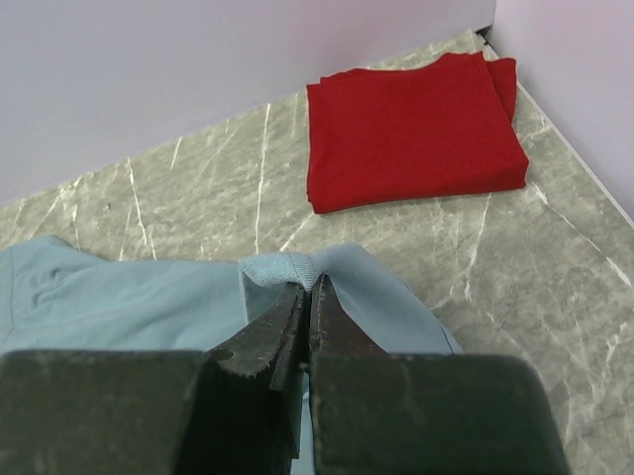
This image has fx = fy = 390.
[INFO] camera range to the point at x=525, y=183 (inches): 17.1
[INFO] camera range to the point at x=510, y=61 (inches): 20.1
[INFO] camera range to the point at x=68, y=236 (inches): 22.3
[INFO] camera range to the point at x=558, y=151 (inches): 17.7
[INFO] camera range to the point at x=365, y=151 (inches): 19.0
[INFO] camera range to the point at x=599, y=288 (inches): 14.6
